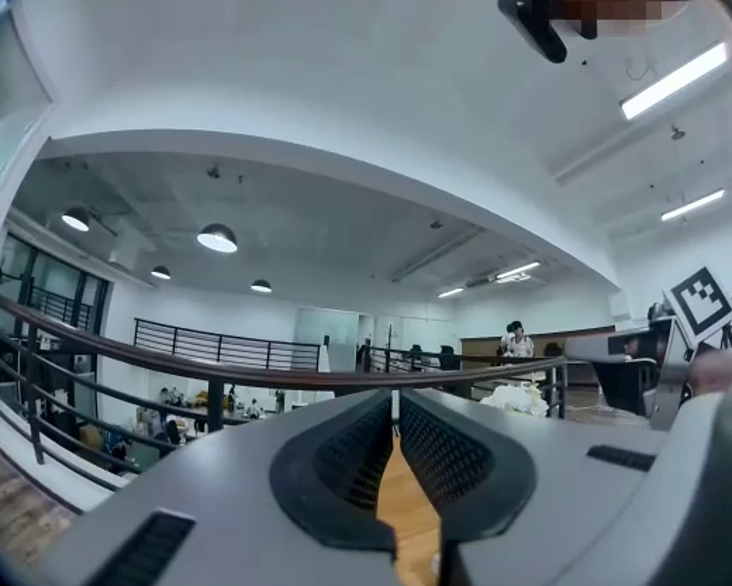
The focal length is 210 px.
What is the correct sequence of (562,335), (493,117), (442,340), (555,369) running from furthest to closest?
(442,340), (562,335), (493,117), (555,369)

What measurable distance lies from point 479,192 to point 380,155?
0.835m

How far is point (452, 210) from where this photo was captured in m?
1.468

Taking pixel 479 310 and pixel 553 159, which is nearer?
pixel 553 159

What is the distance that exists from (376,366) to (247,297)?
489.5cm

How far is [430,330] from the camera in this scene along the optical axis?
23.938ft

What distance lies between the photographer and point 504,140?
190.7 centimetres

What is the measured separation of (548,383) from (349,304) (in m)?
5.897

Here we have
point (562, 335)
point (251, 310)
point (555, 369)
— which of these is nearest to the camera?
point (555, 369)

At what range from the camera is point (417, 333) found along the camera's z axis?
7187 millimetres

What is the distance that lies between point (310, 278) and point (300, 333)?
6.268 feet

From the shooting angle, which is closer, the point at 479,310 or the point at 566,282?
the point at 566,282

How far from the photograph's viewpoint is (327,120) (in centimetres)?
116.0

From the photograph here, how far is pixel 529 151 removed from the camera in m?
2.145

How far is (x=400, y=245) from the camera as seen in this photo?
16.409ft

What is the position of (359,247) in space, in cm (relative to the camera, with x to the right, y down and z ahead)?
(-16.8, -113.9, 523.0)

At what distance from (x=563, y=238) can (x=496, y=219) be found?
1.262 metres

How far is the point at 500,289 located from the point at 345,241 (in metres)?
5.059

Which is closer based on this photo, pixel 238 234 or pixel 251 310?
pixel 238 234

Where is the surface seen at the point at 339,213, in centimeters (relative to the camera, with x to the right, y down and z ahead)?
(-52.4, -153.5, 398.4)

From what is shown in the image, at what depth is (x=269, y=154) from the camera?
1.107 meters

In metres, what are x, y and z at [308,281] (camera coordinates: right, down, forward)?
(-1.793, -0.372, 6.652)

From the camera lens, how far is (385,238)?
4750 mm
